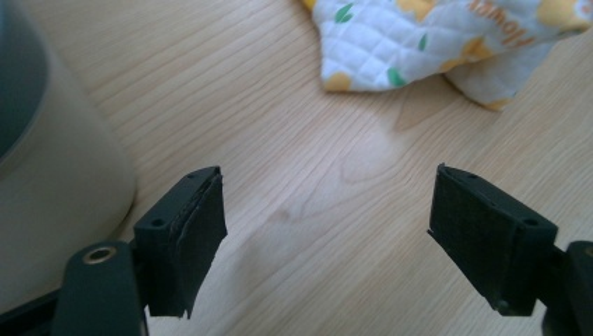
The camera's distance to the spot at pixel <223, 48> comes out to 186 millimetres.
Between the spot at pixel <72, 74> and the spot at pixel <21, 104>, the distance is 121 millimetres.
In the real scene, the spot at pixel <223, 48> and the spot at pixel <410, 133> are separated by 122 millimetres, point to point.
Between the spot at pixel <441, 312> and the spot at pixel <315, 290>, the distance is 55 millimetres.
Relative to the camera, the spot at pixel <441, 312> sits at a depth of 129 millimetres.
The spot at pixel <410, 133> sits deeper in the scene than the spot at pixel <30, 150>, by 87 millimetres.
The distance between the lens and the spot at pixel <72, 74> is 171 millimetres.
